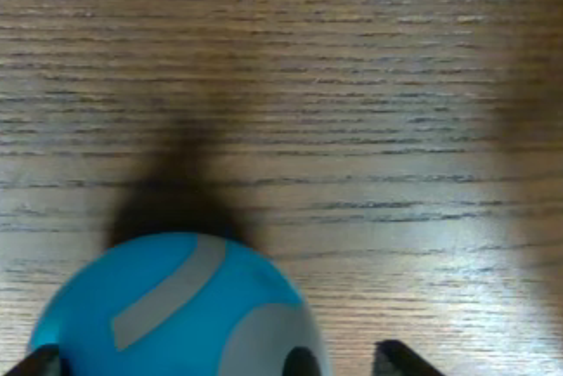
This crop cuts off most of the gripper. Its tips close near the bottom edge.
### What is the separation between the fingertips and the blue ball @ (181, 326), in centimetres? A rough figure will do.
1 cm

